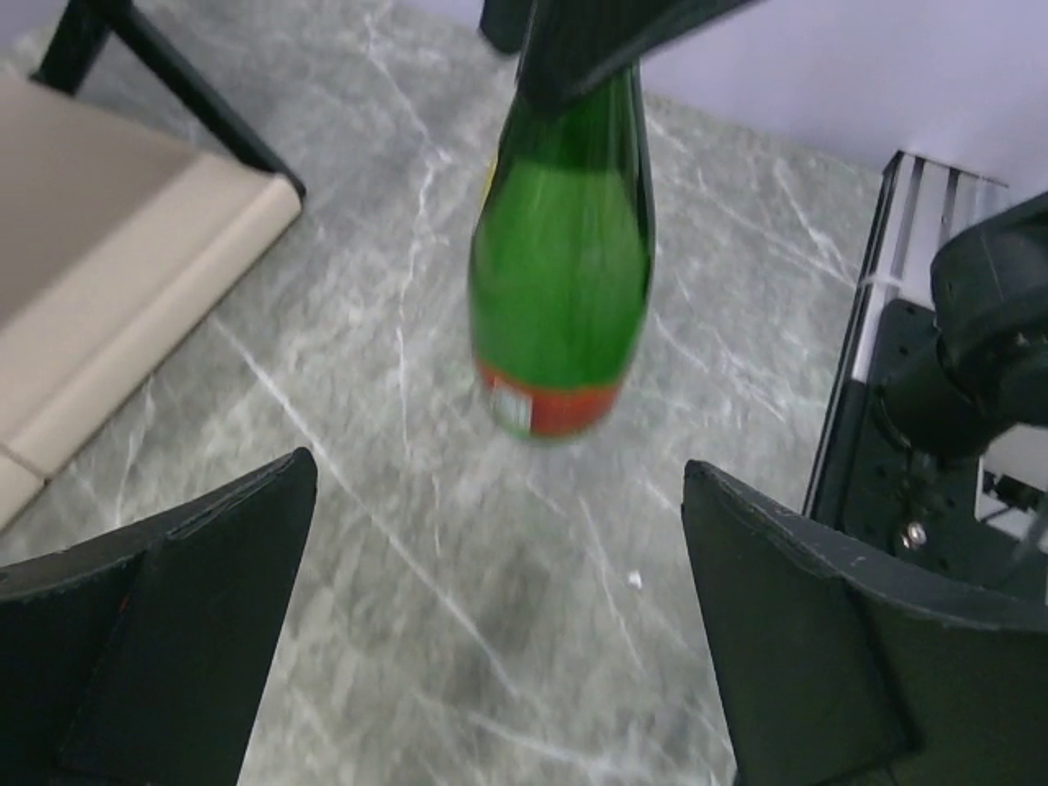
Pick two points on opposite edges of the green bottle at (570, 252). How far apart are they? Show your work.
Real size ~ 6.2 cm
Opposite edges: (472, 252), (652, 252)
Apparent size = 652 - 472 = 180 px
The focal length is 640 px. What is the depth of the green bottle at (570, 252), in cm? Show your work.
Distance = focal length * real size / apparent size = 640 * 6.2 / 180 = 22.0 cm
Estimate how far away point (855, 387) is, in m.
0.407
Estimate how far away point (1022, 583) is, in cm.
34.4
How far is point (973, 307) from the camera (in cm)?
29.2
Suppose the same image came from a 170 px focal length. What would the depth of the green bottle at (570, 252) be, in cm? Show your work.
Distance = focal length * real size / apparent size = 170 * 6.2 / 180 = 5.9 cm
